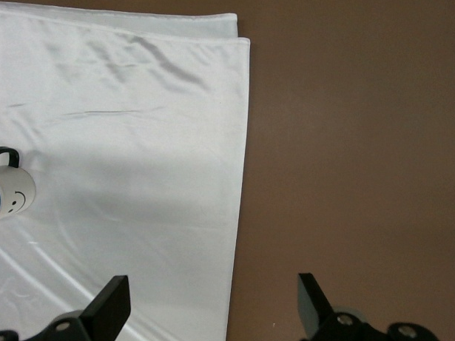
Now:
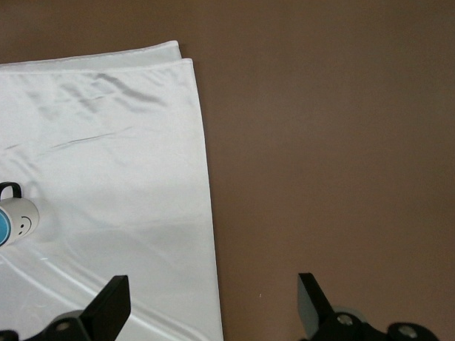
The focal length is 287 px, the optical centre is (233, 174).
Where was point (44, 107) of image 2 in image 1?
[62, 65]
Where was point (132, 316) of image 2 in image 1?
[126, 326]
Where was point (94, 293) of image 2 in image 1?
[85, 291]
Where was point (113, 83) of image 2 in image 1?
[151, 52]
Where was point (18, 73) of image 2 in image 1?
[39, 18]
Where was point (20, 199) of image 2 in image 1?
[16, 169]
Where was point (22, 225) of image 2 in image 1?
[14, 202]
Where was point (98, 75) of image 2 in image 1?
[134, 39]
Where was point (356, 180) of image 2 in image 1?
[408, 216]
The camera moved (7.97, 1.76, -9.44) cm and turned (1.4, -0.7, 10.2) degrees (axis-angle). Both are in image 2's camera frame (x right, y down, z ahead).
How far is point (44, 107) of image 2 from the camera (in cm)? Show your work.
Same point in image 1: (62, 65)
Lens distortion: small
With the camera's turn undone = (62, 65) rotated by (-1.4, 0.7, -10.2) degrees = (52, 105)
Shift in x = 52 - 44 = 8 px, too small to triangulate
Depth ~ 59.3 cm
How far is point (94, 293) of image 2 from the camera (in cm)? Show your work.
Same point in image 1: (85, 291)
Lens distortion: small
With the camera's turn undone = (85, 291) rotated by (-1.4, 0.7, -10.2) degrees = (111, 323)
Shift in y = 323 - 293 = 30 px
Pixels from centre = 323 - 174 = 149 px
Depth = (focal length * move down - pixels from centre * move ahead) / shift = (287 * 1.76 - 149 * (-9.44)) / 30 = (505.12 - (-1406.56)) / 30 = 1911.68 / 30 = 63.7 cm
